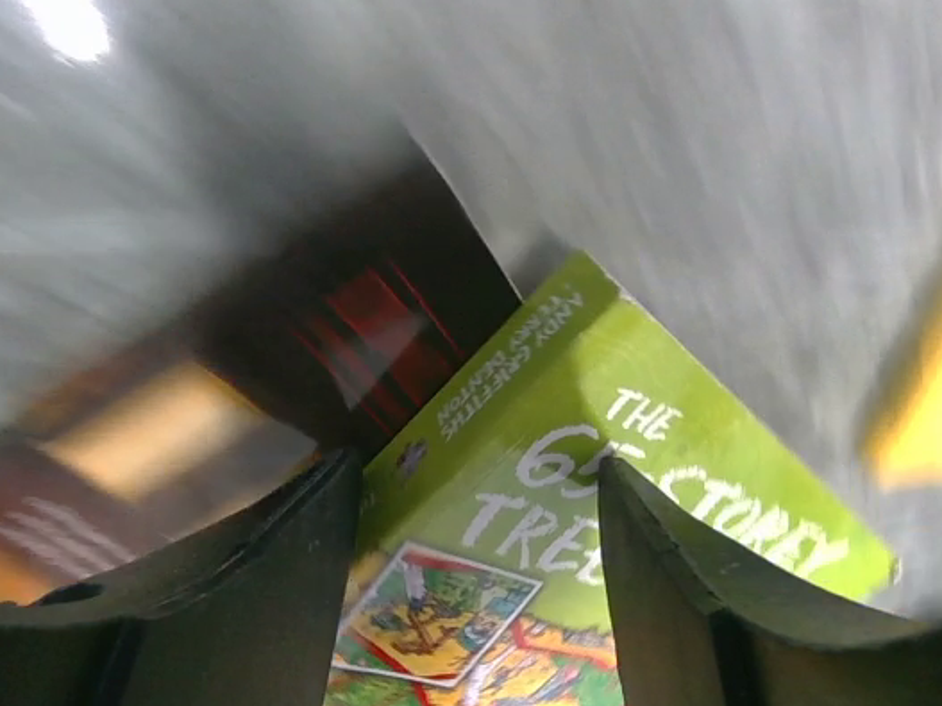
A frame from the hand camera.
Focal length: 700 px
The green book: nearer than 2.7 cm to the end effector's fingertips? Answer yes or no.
no

